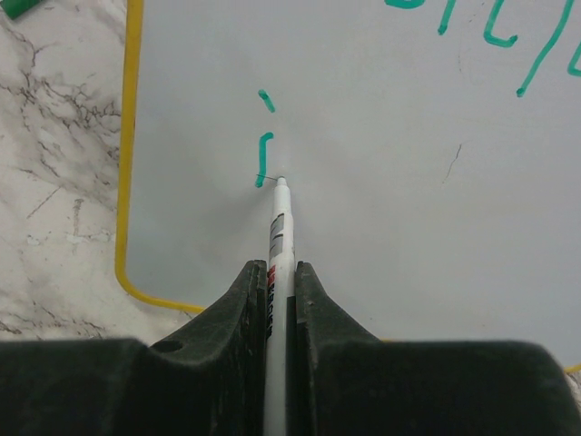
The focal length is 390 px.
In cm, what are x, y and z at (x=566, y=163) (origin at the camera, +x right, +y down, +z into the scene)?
(13.9, -2.7, 19.4)

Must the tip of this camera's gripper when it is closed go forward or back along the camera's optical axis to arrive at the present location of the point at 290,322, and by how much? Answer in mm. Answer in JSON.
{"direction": "back", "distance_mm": 30}

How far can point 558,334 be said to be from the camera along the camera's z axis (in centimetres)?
27.1

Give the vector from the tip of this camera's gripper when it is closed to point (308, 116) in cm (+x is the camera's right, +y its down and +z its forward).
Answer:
(1.0, -6.6, 3.0)

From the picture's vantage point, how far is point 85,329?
25.4 cm

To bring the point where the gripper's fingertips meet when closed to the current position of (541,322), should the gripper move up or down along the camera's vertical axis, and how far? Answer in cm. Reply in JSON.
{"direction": "down", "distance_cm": 5.2}

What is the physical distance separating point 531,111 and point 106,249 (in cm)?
26.4

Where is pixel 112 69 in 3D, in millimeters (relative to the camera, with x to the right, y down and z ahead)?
(-138, -115, 306)

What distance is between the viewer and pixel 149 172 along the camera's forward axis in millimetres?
193

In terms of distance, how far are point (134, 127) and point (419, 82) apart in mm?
129

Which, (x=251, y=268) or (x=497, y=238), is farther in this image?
(x=497, y=238)

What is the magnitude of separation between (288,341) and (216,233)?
0.114m

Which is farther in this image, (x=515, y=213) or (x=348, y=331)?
(x=515, y=213)

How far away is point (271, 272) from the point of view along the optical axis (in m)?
0.138

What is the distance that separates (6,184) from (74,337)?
0.371 feet

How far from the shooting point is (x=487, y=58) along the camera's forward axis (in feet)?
0.540

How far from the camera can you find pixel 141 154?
0.188 m

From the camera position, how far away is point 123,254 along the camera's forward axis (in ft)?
0.728

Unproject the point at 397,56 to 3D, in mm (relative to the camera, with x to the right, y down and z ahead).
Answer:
(45, -68, 164)

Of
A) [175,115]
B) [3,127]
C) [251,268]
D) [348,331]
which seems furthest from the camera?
[3,127]

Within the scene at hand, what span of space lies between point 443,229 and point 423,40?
0.102 m

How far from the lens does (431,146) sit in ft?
0.616

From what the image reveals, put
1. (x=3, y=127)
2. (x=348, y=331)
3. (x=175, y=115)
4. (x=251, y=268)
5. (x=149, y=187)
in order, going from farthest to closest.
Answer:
1. (x=3, y=127)
2. (x=149, y=187)
3. (x=175, y=115)
4. (x=251, y=268)
5. (x=348, y=331)

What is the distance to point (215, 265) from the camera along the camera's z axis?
9.02 inches

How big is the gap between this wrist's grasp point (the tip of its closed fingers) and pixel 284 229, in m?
0.016

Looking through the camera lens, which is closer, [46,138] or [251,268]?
[251,268]

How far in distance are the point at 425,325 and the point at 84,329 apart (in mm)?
224
